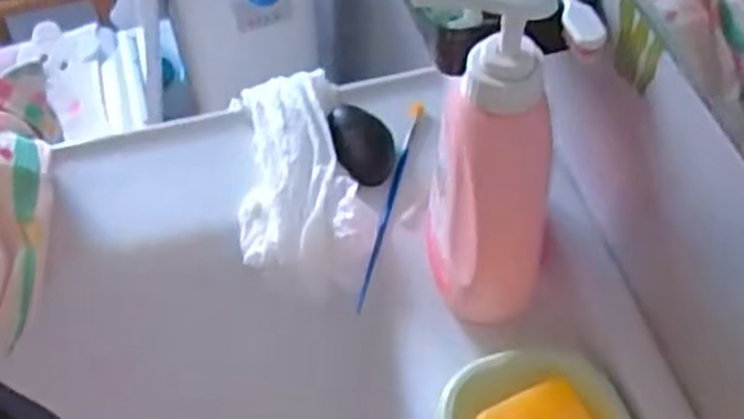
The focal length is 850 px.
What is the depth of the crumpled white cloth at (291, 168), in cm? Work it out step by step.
Endpoints: (302, 72), (310, 290)
True size ~ 14.2 cm
Size in the image = sqrt((310 - 302)**2 + (290 - 72)**2) = 218 px
Distance from the camera = focal length * true size / size in the image = 850 * 14.2 / 218 = 55.4 cm
